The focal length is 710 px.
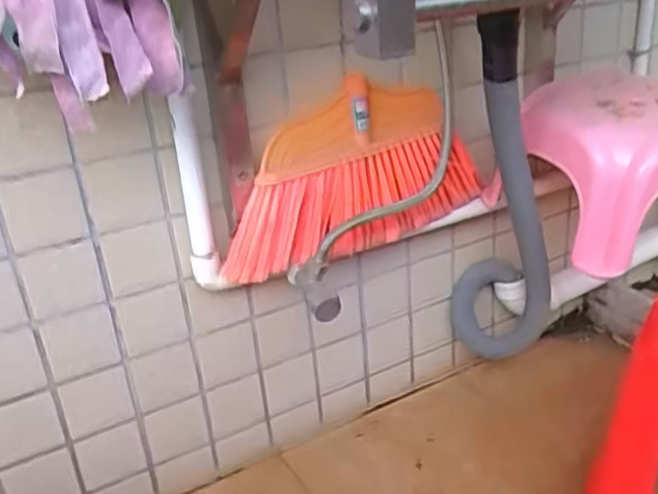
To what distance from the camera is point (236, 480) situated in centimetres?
94.3

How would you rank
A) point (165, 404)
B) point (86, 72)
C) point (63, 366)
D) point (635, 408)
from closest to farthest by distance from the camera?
point (86, 72)
point (635, 408)
point (63, 366)
point (165, 404)

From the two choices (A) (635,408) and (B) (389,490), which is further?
(B) (389,490)

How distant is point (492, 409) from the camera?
1.016 metres

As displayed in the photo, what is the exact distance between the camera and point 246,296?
0.866 m

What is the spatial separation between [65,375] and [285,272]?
264 mm

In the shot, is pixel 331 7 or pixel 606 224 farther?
pixel 606 224

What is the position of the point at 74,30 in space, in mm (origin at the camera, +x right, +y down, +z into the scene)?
(-183, -156, 523)

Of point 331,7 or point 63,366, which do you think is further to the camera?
point 63,366

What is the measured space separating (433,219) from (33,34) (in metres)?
0.527

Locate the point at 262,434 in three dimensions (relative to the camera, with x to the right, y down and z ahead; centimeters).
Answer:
(-8.9, 25.2, 96.0)

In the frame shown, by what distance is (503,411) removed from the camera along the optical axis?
3.323 ft

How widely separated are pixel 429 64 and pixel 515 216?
227mm

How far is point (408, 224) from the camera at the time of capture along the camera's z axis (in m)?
0.894

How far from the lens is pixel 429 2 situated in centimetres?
47.0

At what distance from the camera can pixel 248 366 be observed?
91.8 centimetres

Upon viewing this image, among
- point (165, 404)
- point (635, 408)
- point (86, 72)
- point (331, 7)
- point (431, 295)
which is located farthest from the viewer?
point (431, 295)

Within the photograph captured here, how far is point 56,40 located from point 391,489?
2.106 feet

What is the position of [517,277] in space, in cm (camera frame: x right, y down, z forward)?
(28.0, 4.6, 103.6)

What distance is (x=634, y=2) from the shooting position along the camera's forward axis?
3.186ft

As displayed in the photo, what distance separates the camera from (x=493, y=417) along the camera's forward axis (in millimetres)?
996

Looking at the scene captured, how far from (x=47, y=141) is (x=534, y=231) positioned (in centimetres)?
59.3

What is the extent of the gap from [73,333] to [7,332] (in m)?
0.064
